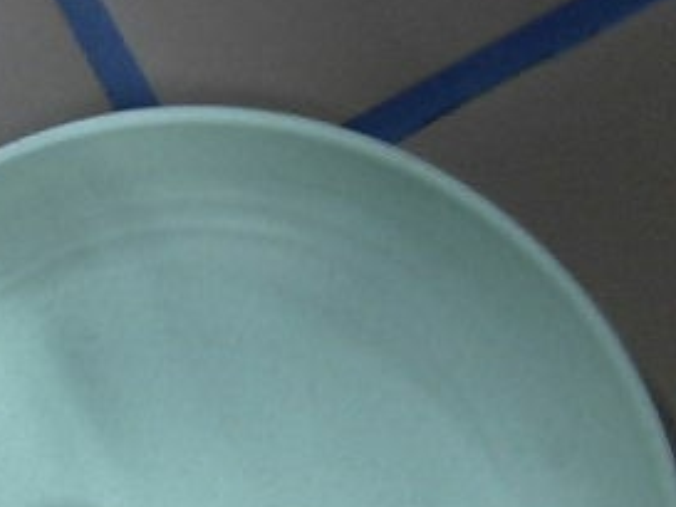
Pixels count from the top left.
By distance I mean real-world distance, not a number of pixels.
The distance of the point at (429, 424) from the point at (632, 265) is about 6 cm.
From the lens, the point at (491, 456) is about 25 cm away.
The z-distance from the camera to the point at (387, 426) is 26 cm.
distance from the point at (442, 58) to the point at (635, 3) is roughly 4 cm
